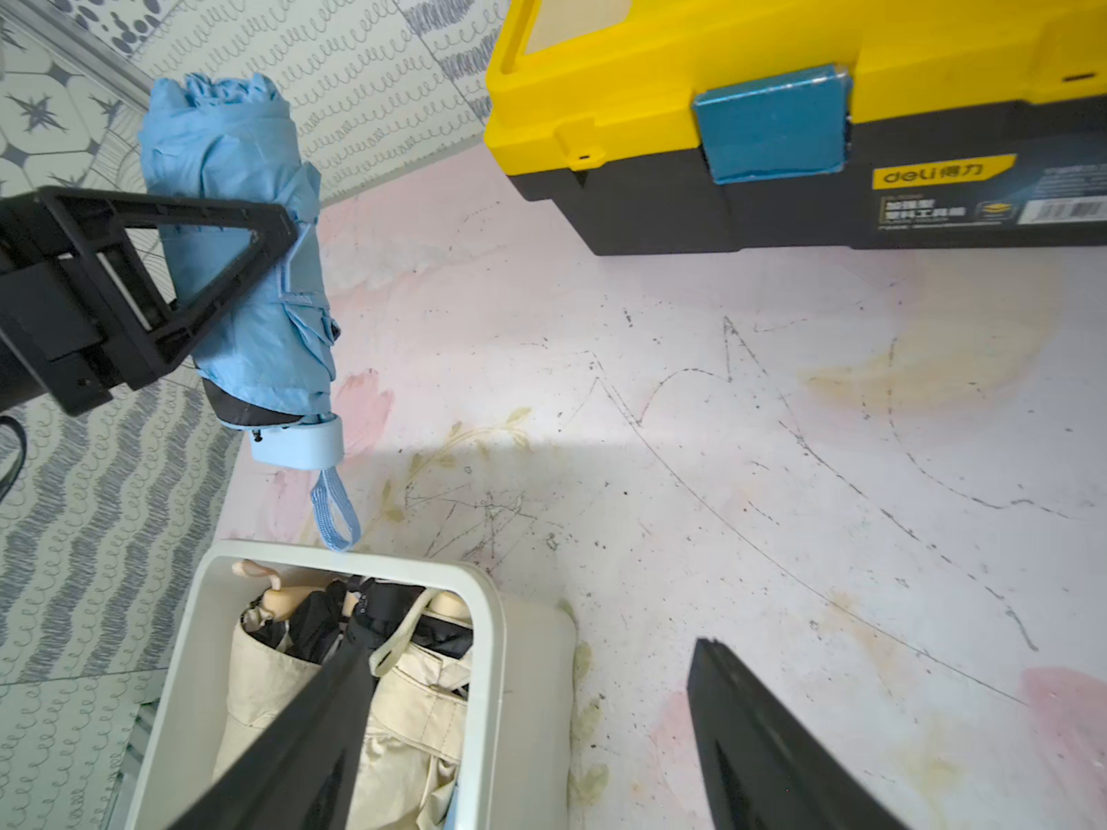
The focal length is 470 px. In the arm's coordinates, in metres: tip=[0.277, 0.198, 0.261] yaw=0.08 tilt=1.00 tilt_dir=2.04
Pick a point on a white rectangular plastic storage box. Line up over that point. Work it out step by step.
White rectangular plastic storage box: pixel (519, 713)
Going straight down, the gripper lands at: (731, 649)
Gap right in the image ≈ -0.095 m
Gap up in the image ≈ -0.029 m
Image right, in the arm's axes = (cos(yaw), sin(yaw)) = (cos(0.08), sin(0.08)) = (0.997, 0.080)
Image up, in the arm's axes = (-sin(yaw), cos(yaw)) = (-0.080, 0.997)
Move = gap right × image right + gap up × image up = -0.095 × (0.997, 0.080) + (-0.029) × (-0.080, 0.997) = (-0.092, -0.037) m
New position = tip + move = (0.277, 0.198) + (-0.092, -0.037) = (0.185, 0.161) m
Length of the move = √((-0.092)² + (-0.037)²) = 0.099 m
Lined up before the move (within 0.02 m)? 0.099 ≥ 0.02, so no
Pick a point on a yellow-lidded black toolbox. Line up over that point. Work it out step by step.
Yellow-lidded black toolbox: pixel (703, 125)
Going straight down, the gripper lands at: (731, 649)
Gap right in the image ≈ 0.052 m (as if seen from straight overhead; perspective puts the point's pixel left of the landing spot)
Gap up in the image ≈ 0.230 m
Image right, in the arm's axes = (cos(yaw), sin(yaw)) = (cos(0.08), sin(0.08)) = (0.997, 0.080)
Image up, in the arm's axes = (-sin(yaw), cos(yaw)) = (-0.080, 0.997)
Move = gap right × image right + gap up × image up = 0.052 × (0.997, 0.080) + 0.230 × (-0.080, 0.997) = (0.033, 0.233) m
New position = tip + move = (0.277, 0.198) + (0.033, 0.233) = (0.310, 0.431) m
Length of the move = √(0.033² + 0.233²) = 0.235 m
Lined up before the move (within 0.02 m)? 0.235 ≥ 0.02, so no
